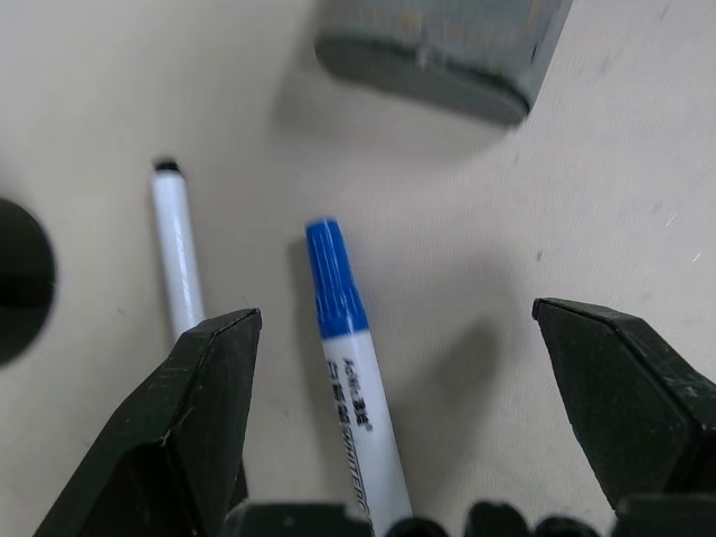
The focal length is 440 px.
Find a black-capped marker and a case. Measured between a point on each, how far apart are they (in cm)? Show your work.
Black-capped marker: at (179, 245), depth ≈ 14.1 cm
Case: at (442, 50), depth ≈ 10.4 cm
Difference across the image ≈ 8.9 cm
Depth difference = 14.1 − 10.4 = 3.7 cm
Distance = √(difference across the image² + depth difference²) = √(8.9² + 3.7²) = 9.6 cm
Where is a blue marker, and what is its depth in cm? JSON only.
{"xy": [344, 368], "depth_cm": 12.1}
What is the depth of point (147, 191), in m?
0.15
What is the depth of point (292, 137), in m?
0.14
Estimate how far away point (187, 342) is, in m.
0.08
